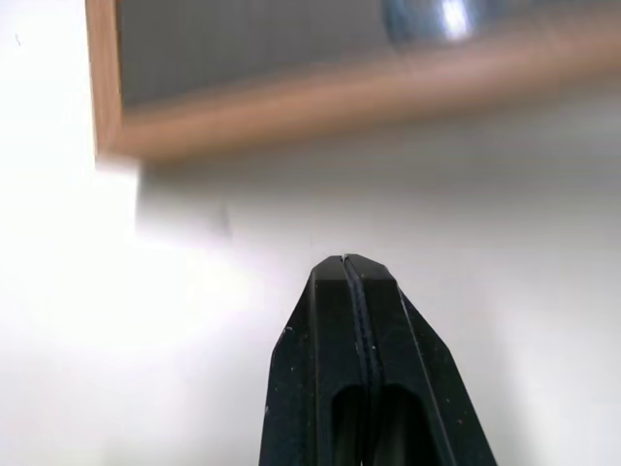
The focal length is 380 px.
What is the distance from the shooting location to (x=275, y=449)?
52 mm

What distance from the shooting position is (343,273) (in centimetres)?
8.1

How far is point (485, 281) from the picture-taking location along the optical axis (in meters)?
0.096

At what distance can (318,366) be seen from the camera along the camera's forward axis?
0.194 ft

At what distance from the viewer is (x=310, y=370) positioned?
0.200ft

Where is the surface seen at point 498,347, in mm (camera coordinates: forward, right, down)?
(92, 47, 28)

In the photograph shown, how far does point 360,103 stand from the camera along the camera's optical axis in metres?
0.092

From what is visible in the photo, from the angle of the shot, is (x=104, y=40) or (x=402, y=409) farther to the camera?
(x=104, y=40)

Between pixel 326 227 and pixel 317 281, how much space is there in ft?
0.111

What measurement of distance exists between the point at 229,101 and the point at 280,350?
2.51 inches

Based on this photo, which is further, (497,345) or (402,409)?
(497,345)

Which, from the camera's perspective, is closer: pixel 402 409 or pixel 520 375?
pixel 402 409

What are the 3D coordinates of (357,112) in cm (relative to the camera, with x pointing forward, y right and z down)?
(9.3, 1.3, -2.9)

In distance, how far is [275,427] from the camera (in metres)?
0.055

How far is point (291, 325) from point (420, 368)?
2.4 centimetres

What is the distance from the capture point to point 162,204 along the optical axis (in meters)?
0.116

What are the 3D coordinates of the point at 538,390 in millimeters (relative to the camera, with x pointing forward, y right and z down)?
(90, 55, 38)

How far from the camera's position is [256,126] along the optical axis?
0.313 feet
